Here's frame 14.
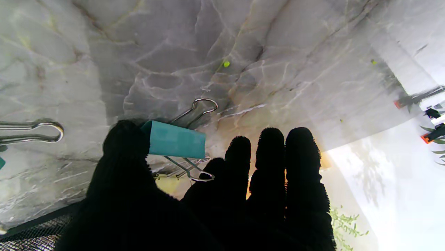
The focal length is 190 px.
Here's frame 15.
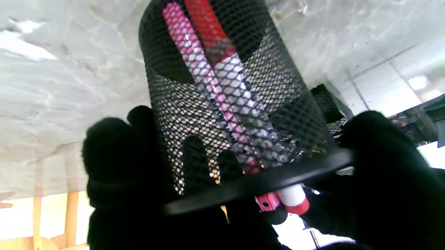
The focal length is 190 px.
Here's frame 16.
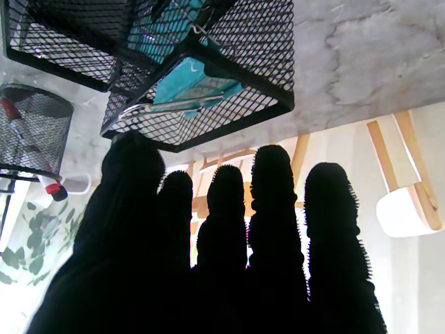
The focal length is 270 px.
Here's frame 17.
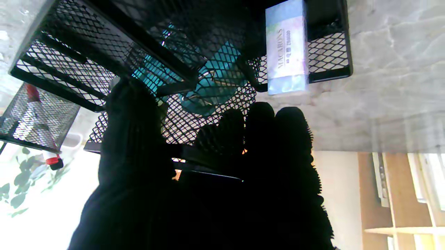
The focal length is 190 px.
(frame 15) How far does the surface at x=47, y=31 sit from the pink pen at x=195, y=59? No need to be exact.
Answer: About 82 millimeters
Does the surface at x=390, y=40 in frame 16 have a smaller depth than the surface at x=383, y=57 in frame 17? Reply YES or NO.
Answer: NO
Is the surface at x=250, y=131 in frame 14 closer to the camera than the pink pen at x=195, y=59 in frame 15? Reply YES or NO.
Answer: NO
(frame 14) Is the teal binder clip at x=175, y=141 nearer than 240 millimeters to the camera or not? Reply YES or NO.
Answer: YES
